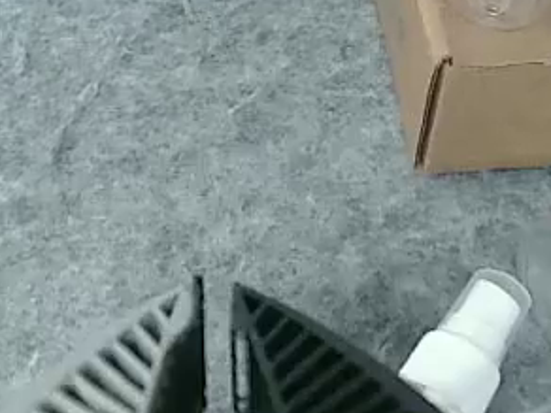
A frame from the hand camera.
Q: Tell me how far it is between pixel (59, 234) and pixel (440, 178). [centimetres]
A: 13.5
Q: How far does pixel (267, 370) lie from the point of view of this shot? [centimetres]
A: 11.1
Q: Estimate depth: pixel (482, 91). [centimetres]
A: 26.1
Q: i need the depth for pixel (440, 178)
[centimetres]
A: 30.2
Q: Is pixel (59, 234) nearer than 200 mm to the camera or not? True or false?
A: false
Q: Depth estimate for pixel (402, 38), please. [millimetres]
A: 298
